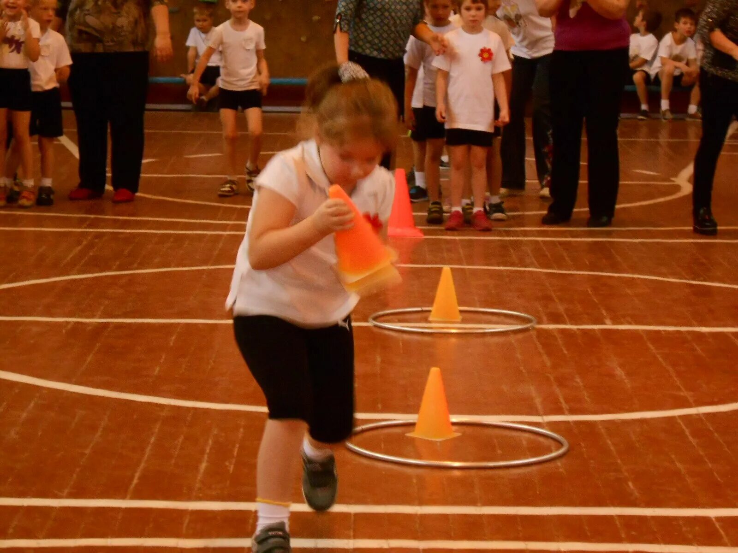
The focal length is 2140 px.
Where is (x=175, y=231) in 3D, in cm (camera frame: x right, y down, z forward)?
(-143, -33, 1573)

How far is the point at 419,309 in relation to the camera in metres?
11.7

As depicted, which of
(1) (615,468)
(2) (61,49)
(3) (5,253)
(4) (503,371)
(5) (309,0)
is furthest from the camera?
(5) (309,0)

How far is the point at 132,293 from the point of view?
12.3 m

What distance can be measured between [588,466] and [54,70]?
33.8ft

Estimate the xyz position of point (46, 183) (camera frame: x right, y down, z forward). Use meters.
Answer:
(-2.62, -0.76, 17.33)

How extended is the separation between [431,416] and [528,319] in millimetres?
3128

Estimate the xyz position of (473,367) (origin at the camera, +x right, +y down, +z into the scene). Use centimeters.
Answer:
(49, 43, 1001)

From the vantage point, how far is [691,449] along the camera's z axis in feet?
26.4

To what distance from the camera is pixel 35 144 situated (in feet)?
77.7

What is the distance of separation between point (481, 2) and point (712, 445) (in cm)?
755

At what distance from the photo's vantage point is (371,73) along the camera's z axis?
52.6 ft

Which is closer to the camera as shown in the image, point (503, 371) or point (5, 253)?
point (503, 371)

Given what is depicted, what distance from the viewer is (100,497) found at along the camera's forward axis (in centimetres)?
706

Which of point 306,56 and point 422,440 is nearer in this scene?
point 422,440

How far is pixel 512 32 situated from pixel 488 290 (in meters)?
5.85

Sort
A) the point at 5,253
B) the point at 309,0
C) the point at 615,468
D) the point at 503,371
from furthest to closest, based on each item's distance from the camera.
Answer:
the point at 309,0, the point at 5,253, the point at 503,371, the point at 615,468

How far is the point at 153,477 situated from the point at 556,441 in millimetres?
1672

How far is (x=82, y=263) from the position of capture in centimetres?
1365

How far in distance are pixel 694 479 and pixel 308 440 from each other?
1.43 metres

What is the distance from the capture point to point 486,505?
7078mm

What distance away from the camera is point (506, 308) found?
11945 millimetres

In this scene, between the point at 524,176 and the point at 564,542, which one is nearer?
the point at 564,542
